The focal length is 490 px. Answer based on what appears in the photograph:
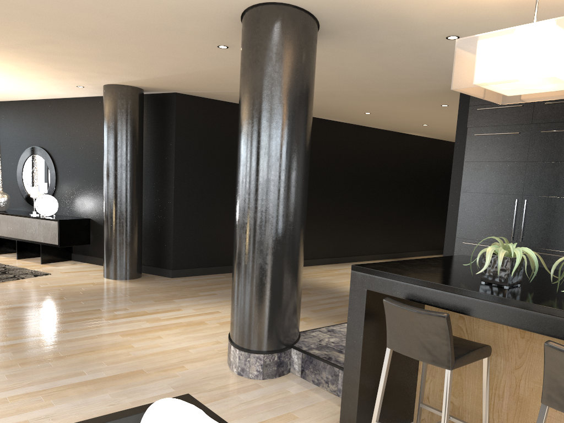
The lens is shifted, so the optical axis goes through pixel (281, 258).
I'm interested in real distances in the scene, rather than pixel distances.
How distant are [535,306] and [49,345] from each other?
3859mm

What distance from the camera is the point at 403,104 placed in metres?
7.05

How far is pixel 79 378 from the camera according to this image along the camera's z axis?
361 cm

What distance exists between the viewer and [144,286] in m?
6.73

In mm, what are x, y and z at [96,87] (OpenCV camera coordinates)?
(-2662, -2453, 6984)

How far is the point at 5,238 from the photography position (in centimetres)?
833

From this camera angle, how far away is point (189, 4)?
3472mm

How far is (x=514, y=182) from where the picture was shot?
5112 millimetres

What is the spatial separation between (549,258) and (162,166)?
208 inches

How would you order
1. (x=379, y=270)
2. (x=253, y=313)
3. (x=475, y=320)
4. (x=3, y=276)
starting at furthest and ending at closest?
(x=3, y=276) > (x=253, y=313) > (x=475, y=320) > (x=379, y=270)

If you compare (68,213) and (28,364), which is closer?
(28,364)

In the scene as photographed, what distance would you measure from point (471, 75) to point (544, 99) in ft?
1.84

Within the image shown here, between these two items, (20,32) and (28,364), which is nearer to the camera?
(28,364)

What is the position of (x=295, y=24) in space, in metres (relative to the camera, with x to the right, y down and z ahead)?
(0.10, -1.65, 3.43)

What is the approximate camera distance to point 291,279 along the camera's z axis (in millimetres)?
3781

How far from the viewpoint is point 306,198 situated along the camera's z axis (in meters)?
3.89

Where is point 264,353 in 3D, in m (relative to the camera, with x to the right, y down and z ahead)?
(-0.14, 0.73, 3.72)

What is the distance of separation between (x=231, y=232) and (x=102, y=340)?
383 centimetres

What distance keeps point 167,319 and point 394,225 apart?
6742 millimetres

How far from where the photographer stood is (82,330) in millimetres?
4720

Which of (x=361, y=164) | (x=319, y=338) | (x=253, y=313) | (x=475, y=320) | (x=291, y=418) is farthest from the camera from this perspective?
(x=361, y=164)

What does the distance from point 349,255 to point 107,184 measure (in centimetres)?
498
